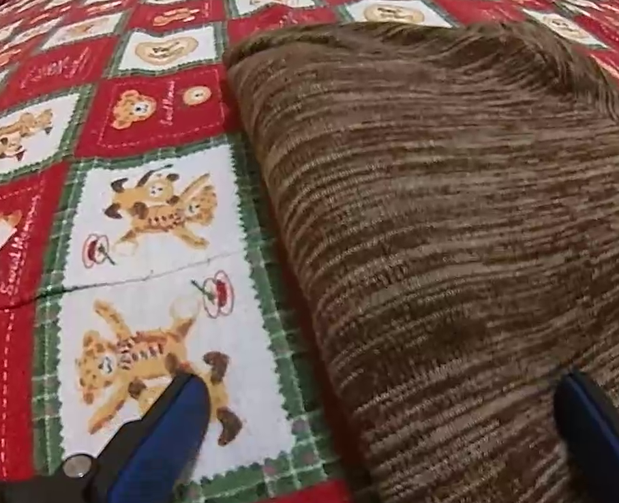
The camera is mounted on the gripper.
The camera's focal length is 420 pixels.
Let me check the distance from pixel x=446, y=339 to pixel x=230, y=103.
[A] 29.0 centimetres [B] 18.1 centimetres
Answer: B
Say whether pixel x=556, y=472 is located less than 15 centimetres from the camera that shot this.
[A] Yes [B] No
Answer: A
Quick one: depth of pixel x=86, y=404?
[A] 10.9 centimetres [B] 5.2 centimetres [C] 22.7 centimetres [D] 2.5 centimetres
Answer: A
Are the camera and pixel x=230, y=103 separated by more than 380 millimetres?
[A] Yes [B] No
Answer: B
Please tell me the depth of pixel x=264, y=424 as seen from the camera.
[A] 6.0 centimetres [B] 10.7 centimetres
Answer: B
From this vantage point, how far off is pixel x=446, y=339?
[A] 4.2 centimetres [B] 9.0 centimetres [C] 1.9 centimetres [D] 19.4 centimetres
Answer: B
